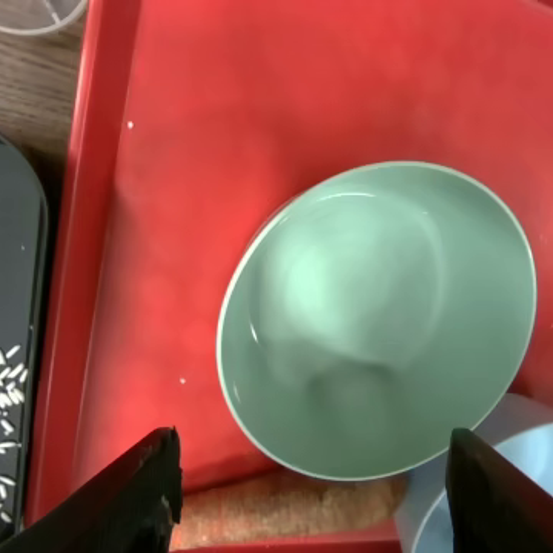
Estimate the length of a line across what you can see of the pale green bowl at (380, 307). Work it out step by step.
Actual size ≈ 11.6 cm
Edge pixels: (241, 426), (510, 213)
Size in pixels = √((510 − 241)² + (426 − 213)²) = 343 px
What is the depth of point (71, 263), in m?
0.172
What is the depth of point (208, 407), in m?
0.214
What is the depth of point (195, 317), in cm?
20.0
